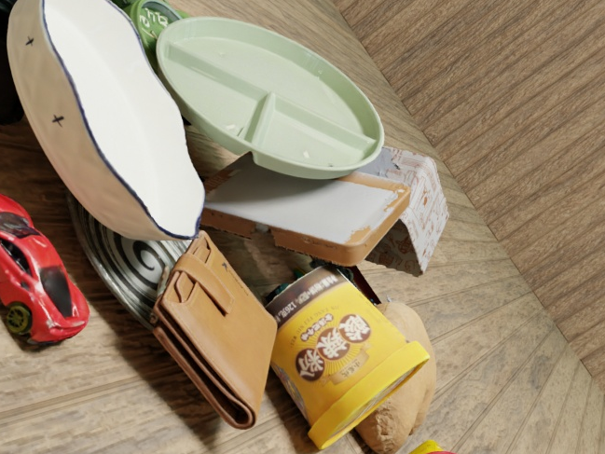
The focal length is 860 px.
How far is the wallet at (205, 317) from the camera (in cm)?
60.6
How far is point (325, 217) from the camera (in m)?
0.772
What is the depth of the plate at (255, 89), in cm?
80.2
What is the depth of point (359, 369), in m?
0.659
